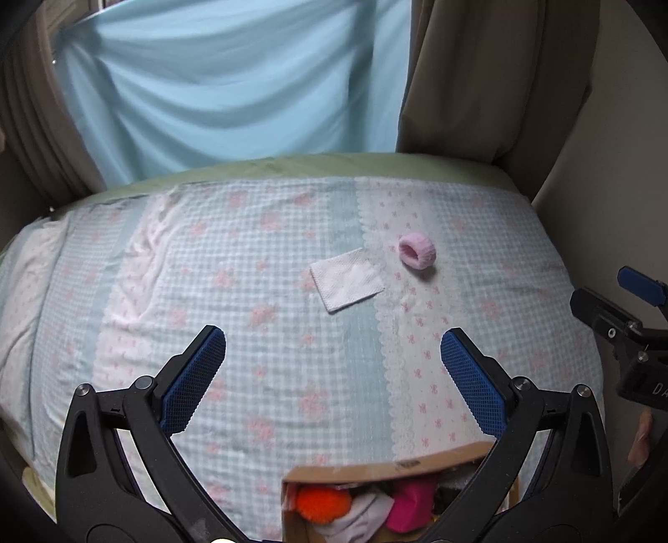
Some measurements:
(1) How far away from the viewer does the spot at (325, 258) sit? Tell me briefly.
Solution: The camera sees the spot at (325, 258) at a depth of 19 inches.
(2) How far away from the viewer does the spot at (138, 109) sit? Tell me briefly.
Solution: The camera sees the spot at (138, 109) at a depth of 24 inches.
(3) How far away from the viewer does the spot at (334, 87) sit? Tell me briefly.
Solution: The camera sees the spot at (334, 87) at a depth of 28 inches.
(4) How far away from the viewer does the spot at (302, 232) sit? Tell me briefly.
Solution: The camera sees the spot at (302, 232) at a depth of 21 inches.
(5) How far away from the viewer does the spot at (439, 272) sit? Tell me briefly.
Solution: The camera sees the spot at (439, 272) at a depth of 19 inches.
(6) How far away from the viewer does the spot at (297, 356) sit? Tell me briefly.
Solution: The camera sees the spot at (297, 356) at a depth of 15 inches.
